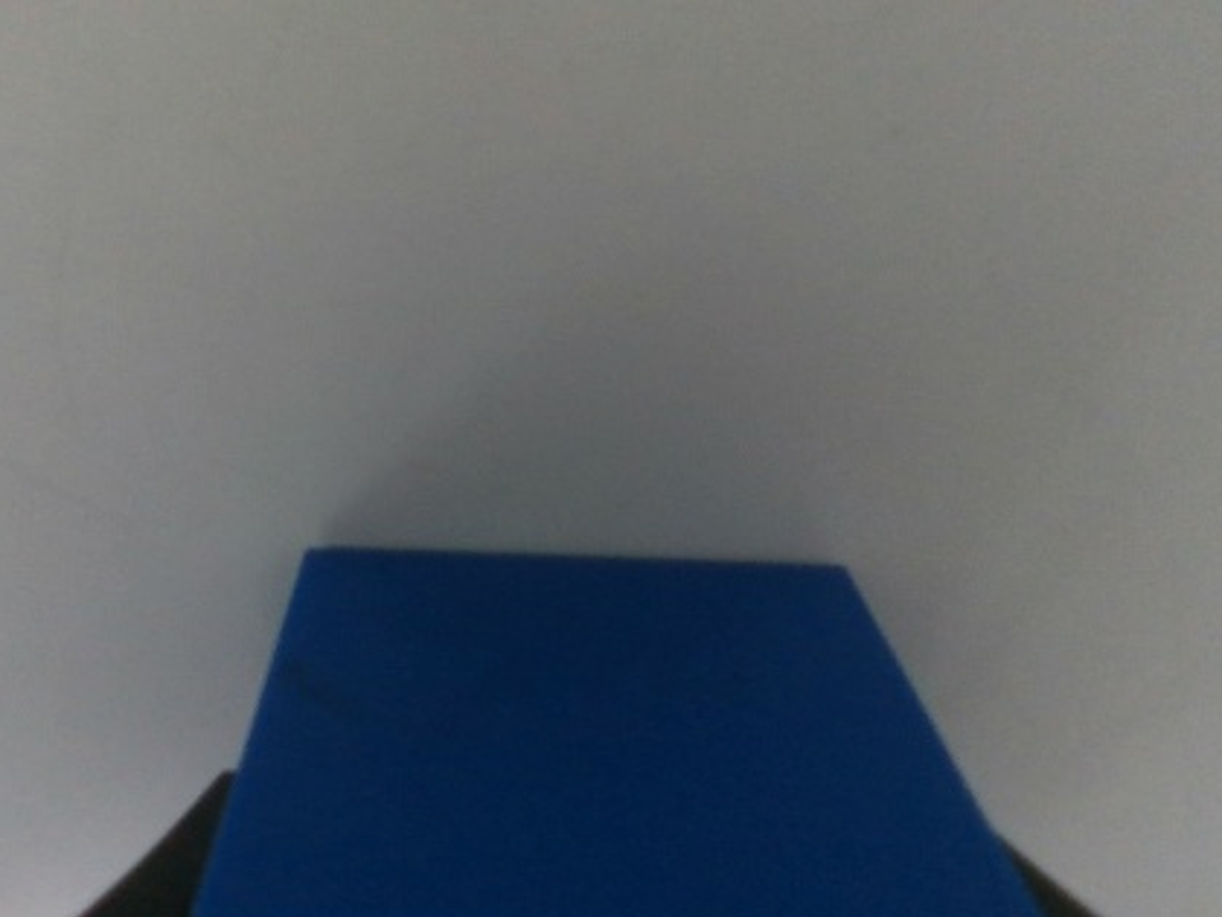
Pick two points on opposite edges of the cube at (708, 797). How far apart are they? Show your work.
Actual span ~ 5.8 cm
Edges: (228, 797), (973, 797)
Span in the image = 973 - 228 = 745 px
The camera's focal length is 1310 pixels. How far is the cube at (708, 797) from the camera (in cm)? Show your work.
Depth = focal length * actual span / span in the image = 1310 * 5.8 / 745 = 10.2 cm
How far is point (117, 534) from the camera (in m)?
0.152
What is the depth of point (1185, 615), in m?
0.155
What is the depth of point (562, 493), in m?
0.147
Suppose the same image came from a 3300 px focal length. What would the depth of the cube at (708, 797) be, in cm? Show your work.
Depth = focal length * actual span / span in the image = 3300 * 5.8 / 745 = 25.7 cm
